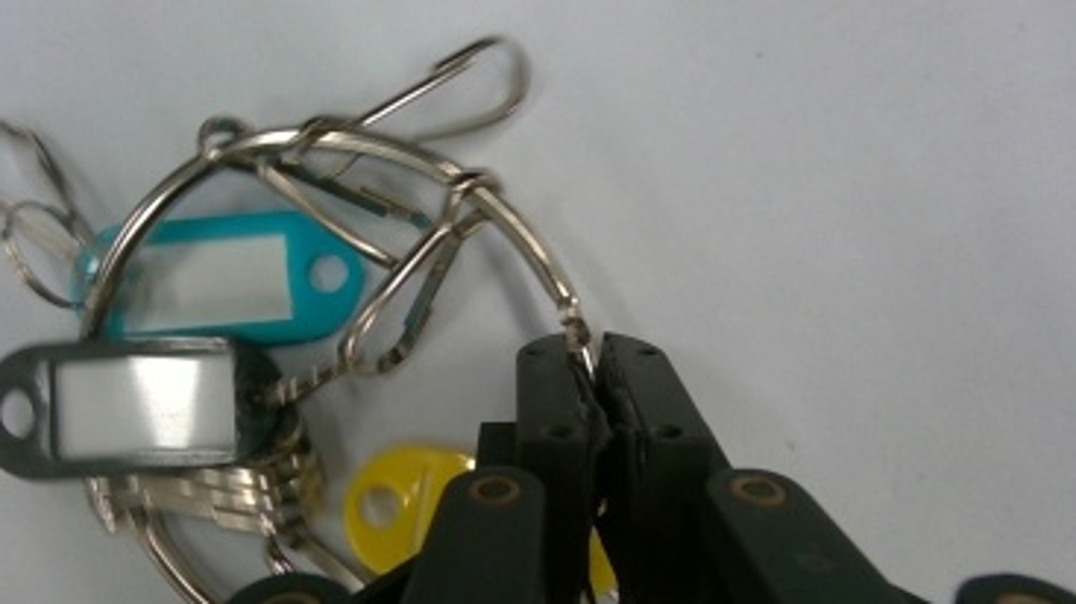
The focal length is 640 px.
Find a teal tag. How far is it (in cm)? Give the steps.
Position in the image: (221, 277)
Edges: (124, 278), (362, 278)
Apparent size = 362 - 124 = 238 px
Physical size ~ 4.0 cm
Distance from the camera = focal length * physical size / apparent size = 640 * 4.0 / 238 = 10.8 cm
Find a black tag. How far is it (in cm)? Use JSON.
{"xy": [133, 403], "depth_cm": 9.2}
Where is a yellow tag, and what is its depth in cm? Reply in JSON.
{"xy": [403, 508], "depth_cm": 10.9}
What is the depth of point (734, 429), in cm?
11.2
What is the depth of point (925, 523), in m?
0.113
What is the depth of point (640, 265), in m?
0.111
